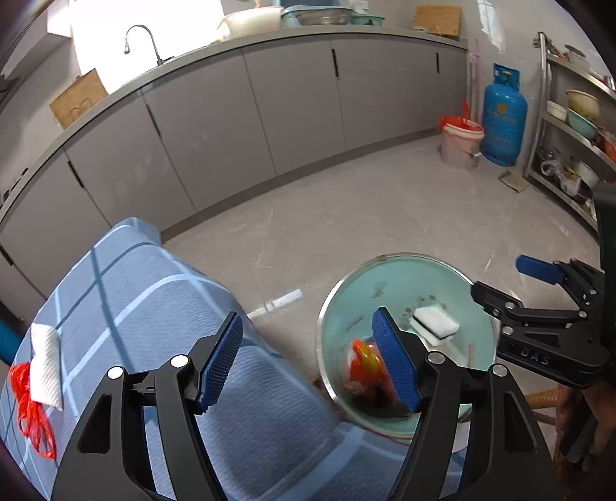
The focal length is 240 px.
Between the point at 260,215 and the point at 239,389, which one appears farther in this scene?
the point at 260,215

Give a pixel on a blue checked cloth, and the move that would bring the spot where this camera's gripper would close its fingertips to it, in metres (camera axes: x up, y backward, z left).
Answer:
(154, 308), offset (-0.014, -0.045, 0.133)

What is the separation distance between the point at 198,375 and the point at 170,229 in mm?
1173

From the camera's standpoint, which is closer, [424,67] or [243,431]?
[243,431]

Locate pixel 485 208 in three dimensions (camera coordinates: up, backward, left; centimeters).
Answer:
(20.7, -85.8, -83.5)

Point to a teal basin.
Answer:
[347, 293]

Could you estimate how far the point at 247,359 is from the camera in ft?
0.471

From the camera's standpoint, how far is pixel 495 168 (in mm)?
1057

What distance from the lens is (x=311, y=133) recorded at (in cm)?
104.6

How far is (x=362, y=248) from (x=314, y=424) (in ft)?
2.513

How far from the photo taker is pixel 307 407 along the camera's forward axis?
119 mm

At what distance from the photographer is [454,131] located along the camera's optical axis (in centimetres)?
91.9

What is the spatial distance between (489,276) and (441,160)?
82.7 cm

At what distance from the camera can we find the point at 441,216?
87.2 centimetres

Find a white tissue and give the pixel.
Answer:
(46, 362)

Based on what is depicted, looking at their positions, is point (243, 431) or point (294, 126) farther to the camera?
point (294, 126)

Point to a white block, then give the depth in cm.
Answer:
(435,320), 27.0 cm

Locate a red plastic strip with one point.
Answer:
(31, 412)

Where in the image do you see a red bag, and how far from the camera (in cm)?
[457, 122], 96.8 cm

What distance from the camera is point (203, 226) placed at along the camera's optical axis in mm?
1098

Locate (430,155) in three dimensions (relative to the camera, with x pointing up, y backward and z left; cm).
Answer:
(59.1, -121.7, -76.0)

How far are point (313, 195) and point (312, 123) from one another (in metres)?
0.355

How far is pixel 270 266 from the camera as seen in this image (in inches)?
33.74
